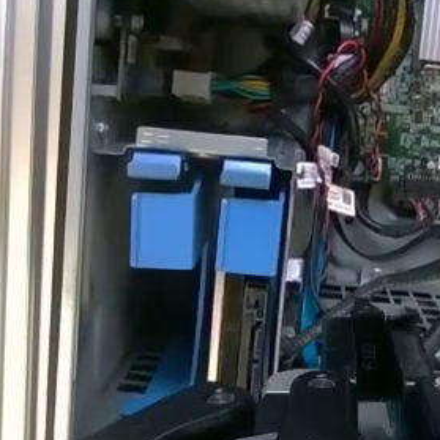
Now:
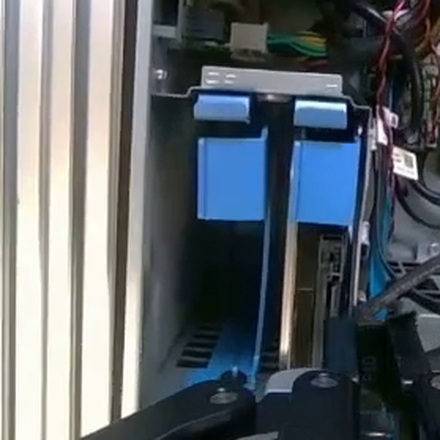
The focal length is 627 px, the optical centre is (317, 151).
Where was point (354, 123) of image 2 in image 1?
[276, 184]
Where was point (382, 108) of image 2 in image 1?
[322, 148]
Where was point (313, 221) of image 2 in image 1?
[238, 272]
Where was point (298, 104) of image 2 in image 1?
[227, 164]
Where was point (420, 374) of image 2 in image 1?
on the gripper
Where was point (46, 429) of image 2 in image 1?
[1, 435]
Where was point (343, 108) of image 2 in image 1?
[267, 169]
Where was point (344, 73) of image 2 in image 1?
[287, 115]
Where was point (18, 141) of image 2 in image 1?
out of view
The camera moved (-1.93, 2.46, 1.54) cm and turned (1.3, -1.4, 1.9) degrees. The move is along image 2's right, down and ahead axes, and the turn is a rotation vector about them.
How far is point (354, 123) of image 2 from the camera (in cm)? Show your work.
Same point in image 1: (276, 184)
Lens distortion: small
Corrected for the turn = (276, 184) rotated by (-1.3, 1.4, -1.9) degrees = (293, 199)
Parallax in y = 199 − 123 = 76 px
Pixels from centre = 199 − 151 = 48 px
Depth = (focal length × move down − pixels from centre × move ahead) ÷ parallax = (627 × 2.46 − 48 × 1.54) ÷ 76 = (1542.42 − 73.92) ÷ 76 = 1468.5 ÷ 76 = 19.3 cm
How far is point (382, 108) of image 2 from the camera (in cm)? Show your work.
Same point in image 1: (322, 148)
Lens distortion: small
Corrected for the turn = (322, 148) rotated by (-1.3, 1.4, -1.9) degrees = (337, 162)
Parallax in y = 162 − 108 = 54 px
Pixels from centre = 162 − 151 = 11 px
Depth = (focal length × move down − pixels from centre × move ahead) ÷ parallax = (627 × 2.46 − 11 × 1.54) ÷ 54 = (1542.42 − 16.94) ÷ 54 = 1525.48 ÷ 54 = 28.2 cm
